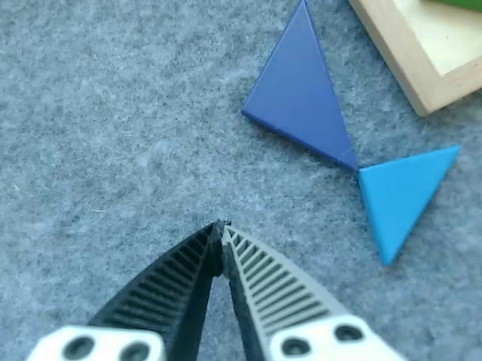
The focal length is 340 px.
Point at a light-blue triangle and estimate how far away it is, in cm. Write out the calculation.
Position in the image: (399, 188)
Endpoints: (361, 169), (425, 207)
Size in the image = √((425 - 361)² + (207 - 169)²) = 74 px
True size ≈ 2.4 cm
Depth = focal length × true size / size in the image = 340 × 2.4 / 74 = 11.0 cm
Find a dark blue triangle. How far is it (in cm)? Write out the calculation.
Position in the image: (291, 99)
Endpoints: (242, 112), (331, 83)
Size in the image = √((331 - 242)² + (112 - 83)²) = 94 px
True size ≈ 3.3 cm
Depth = focal length × true size / size in the image = 340 × 3.3 / 94 = 11.9 cm
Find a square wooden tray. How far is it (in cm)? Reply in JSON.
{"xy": [427, 40], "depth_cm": 12.1}
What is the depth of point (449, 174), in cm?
12.0
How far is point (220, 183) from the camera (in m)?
0.134
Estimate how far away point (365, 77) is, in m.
0.127
